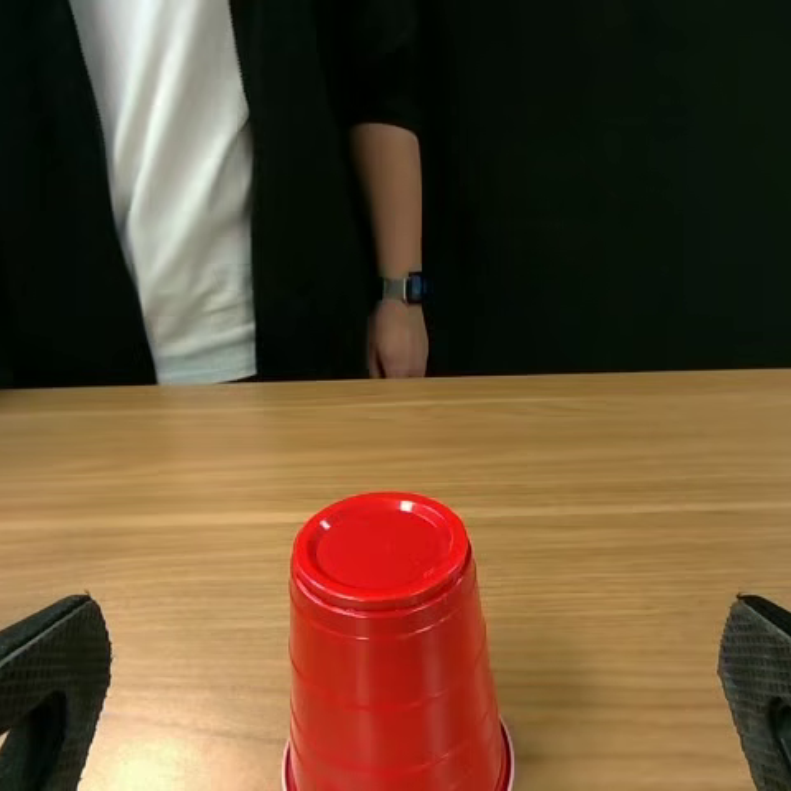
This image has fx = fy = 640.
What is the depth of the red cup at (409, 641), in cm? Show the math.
Actual size ≈ 6.9 cm
Edges: (290, 641), (485, 641)
Size in the image = 485 − 290 = 195 px
Distance = focal length × actual size ÷ size in the image = 640 × 6.9 ÷ 195 = 22.6 cm
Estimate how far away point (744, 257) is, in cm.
80.8
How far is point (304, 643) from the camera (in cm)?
21.9
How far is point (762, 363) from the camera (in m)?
0.881
